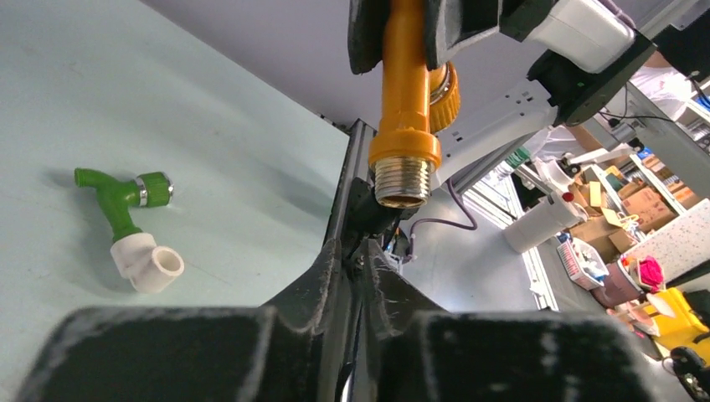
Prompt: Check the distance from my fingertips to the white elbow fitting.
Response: 250 mm.

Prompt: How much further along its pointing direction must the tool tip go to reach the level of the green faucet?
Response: 168 mm.

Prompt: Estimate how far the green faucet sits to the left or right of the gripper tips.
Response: Left by 223 mm.

